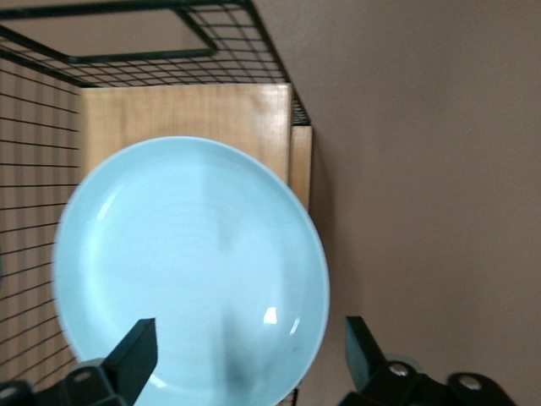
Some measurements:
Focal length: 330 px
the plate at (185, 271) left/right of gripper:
left
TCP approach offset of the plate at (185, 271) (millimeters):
34
